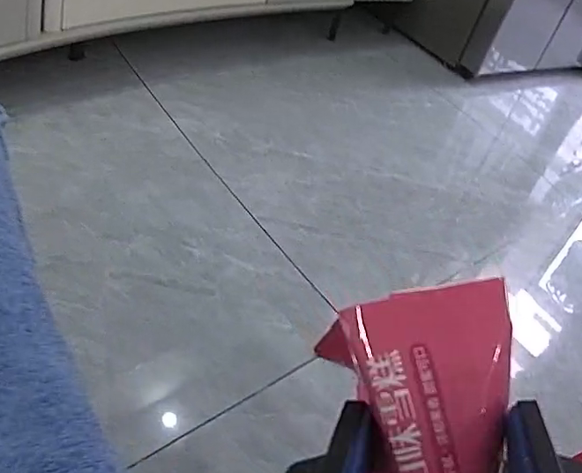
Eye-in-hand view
Find the difference in distance from the camera, pixel 203,132 versus pixel 171,235.
A: 223 mm B: 102 mm C: 69 mm D: 151 mm
A: 223 mm

Compute the depth of pixel 117,285 in camera coordinates.
A: 834 mm B: 457 mm
A: 834 mm

Tell me how far into the scene pixel 516,75 sits, measured from the camera.
A: 1141 mm B: 1831 mm
B: 1831 mm

From where the camera stands, is pixel 529,86 or pixel 205,208 closer?
A: pixel 205,208 B: pixel 529,86
A: pixel 205,208

